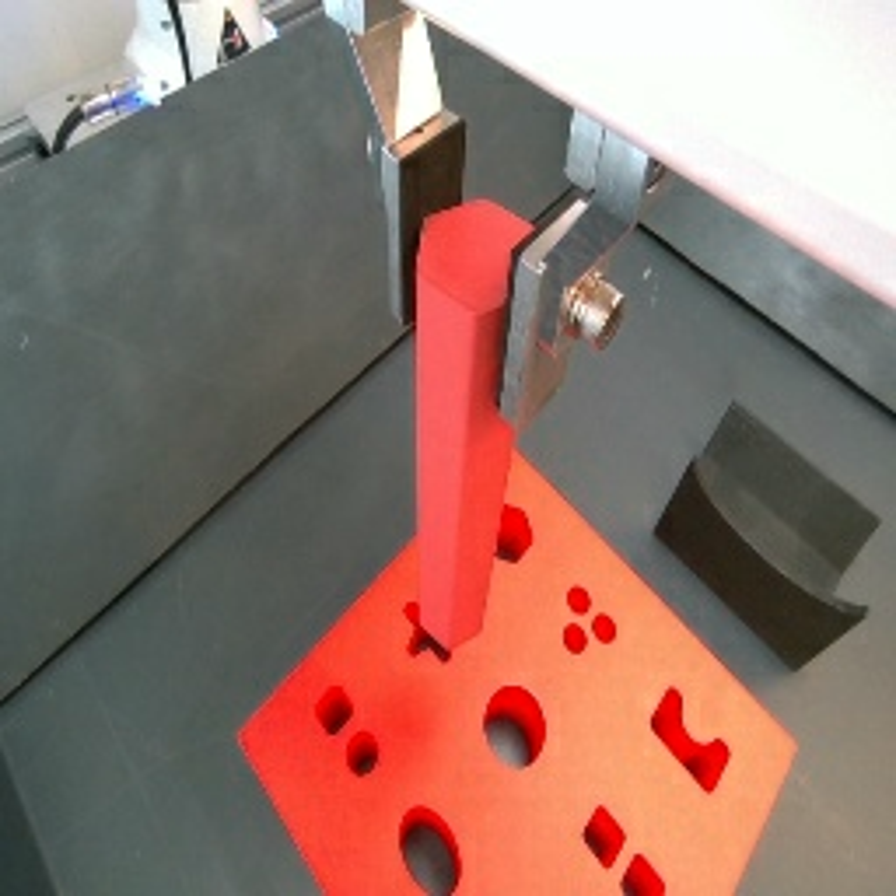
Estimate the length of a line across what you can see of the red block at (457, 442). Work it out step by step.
Physical span ≈ 15.7 cm
Edge pixels: (441, 641), (477, 205)
Span in pixels = √((477 - 441)² + (641 - 205)²) = 437 px
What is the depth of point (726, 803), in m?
0.300
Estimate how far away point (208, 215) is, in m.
0.409
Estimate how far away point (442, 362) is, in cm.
14.7
